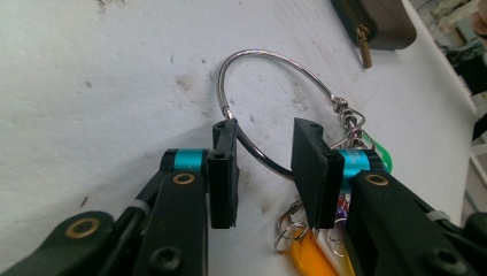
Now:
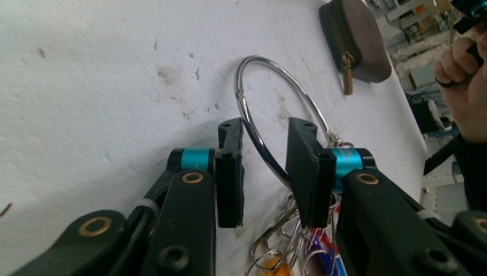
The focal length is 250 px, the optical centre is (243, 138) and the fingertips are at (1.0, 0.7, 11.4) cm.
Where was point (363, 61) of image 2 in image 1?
[379, 30]
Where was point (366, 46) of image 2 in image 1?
[381, 14]
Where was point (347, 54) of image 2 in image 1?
[361, 27]
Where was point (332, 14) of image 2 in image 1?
out of view
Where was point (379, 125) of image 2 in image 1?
[409, 93]
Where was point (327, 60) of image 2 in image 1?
[341, 37]
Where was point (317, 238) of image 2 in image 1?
[340, 207]
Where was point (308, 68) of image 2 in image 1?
[320, 49]
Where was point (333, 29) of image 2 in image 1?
[343, 4]
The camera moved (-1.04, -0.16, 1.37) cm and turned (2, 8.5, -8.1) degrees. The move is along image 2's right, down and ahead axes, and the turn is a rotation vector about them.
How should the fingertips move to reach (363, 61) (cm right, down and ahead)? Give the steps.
Same point in image 1: (379, 30)
Lens distortion: small
Without the rotation = (379, 30) rotated by (-2, -8.5, 8.1) degrees = (345, 63)
Disparity in x = 345 - 363 = -18 px
Pixels from centre = 345 - 243 = 102 px
Depth = (focal length * move right - pixels from centre * move ahead) / disparity = (250 * (-1.04) - 102 * 1.37) / (-18) = (-260 - 139.74) / (-18) = -399.74 / (-18) = 22.2 cm
Right of the camera = (x - centre x) * depth / focal length = (363 - 243) * 22.2 / 250 = 10.7 cm
Down from the camera = (y - centre y) * depth / focal length = (61 - 138) * 22.2 / 250 = -6.8 cm
From the fingertips = (right, down, depth) - fingertips = (10.7, -6.8, 22.2) - (1.0, 0.7, 11.4) = (9.7, -7.5, 10.8) cm
Between the fingers? no
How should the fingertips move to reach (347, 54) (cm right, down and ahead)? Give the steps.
Same point in image 1: (361, 27)
Lens distortion: small
Without the rotation = (361, 27) rotated by (-2, -8.5, 8.1) degrees = (330, 57)
Disparity in x = 330 - 347 = -17 px
Pixels from centre = 330 - 243 = 87 px
Depth = (focal length * move right - pixels from centre * move ahead) / disparity = (250 * (-1.04) - 87 * 1.37) / (-17) = (-260 - 119.19) / (-17) = -379.19 / (-17) = 22.3 cm
Right of the camera = (x - centre x) * depth / focal length = (347 - 243) * 22.3 / 250 = 9.3 cm
Down from the camera = (y - centre y) * depth / focal length = (54 - 138) * 22.3 / 250 = -7.5 cm
From the fingertips = (right, down, depth) - fingertips = (9.3, -7.5, 22.3) - (1.0, 0.7, 11.4) = (8.3, -8.2, 10.9) cm
Between the fingers? no
